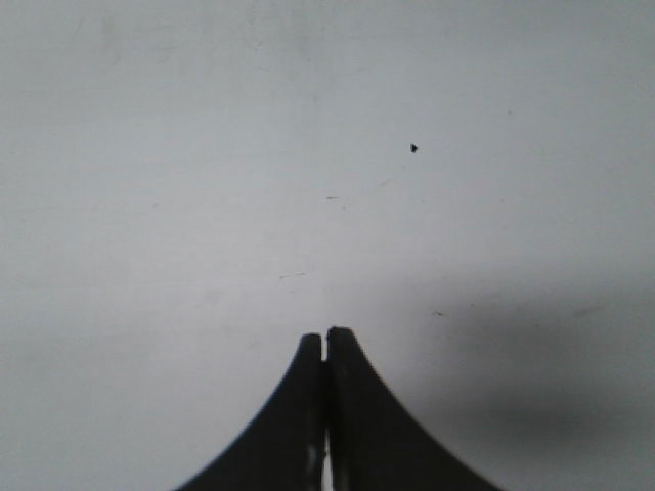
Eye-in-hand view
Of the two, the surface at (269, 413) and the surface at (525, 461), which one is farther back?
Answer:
Depth comparison of the surface at (269, 413) and the surface at (525, 461): the farther is the surface at (525, 461).
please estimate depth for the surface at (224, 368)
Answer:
In this image, the depth of the surface at (224, 368) is roughly 298 millimeters.
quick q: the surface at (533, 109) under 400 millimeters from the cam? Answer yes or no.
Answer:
yes
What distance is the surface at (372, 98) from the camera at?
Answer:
The camera depth at the surface at (372, 98) is 314 millimeters.
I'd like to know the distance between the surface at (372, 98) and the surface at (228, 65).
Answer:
The 3D distance between the surface at (372, 98) and the surface at (228, 65) comes to 93 millimeters.
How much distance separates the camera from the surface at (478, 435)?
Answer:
Along the camera's viewing axis, the surface at (478, 435) is 289 millimeters out.
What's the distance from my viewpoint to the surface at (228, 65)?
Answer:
Relative to the camera, the surface at (228, 65) sits at a depth of 319 millimeters.
